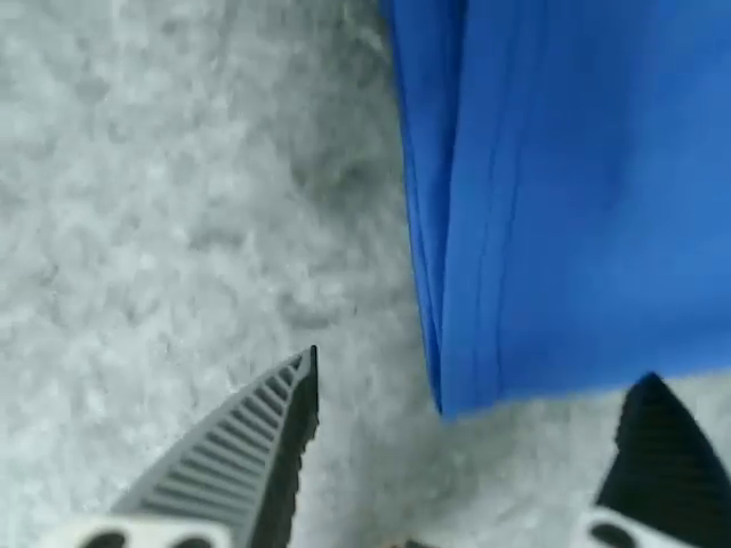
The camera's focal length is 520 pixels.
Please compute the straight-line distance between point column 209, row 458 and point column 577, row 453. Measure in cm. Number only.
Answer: 16.4
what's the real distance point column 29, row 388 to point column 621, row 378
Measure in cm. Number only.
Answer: 19.1
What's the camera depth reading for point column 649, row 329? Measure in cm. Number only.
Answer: 16.2
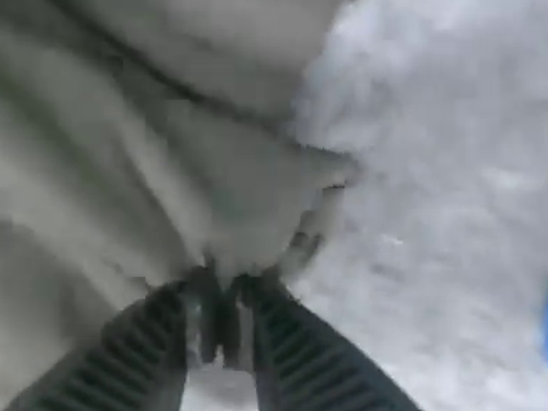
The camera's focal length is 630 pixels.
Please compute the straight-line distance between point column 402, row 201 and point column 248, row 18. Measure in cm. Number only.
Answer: 6.7
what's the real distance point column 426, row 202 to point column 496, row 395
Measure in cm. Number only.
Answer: 7.8
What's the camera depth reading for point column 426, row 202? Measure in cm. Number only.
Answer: 17.3
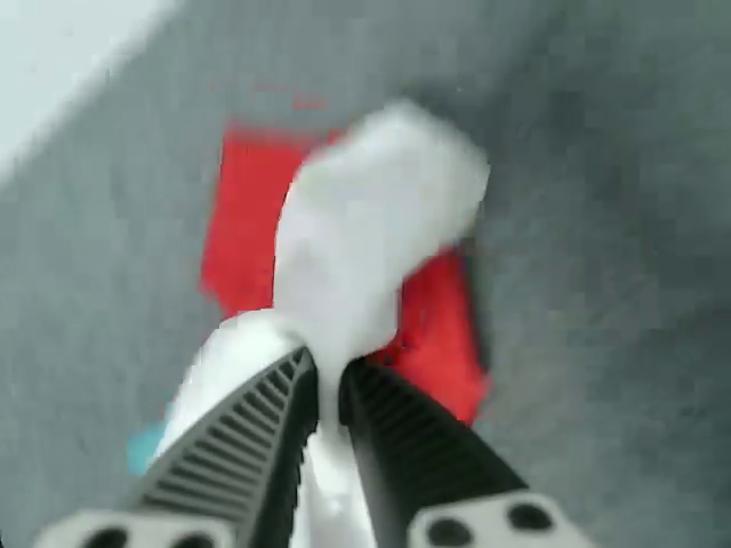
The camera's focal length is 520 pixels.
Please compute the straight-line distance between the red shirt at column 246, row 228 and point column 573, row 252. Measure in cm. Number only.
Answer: 19.7
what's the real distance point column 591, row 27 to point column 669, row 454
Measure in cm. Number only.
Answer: 21.6
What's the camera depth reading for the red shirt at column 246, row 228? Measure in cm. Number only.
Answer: 33.8
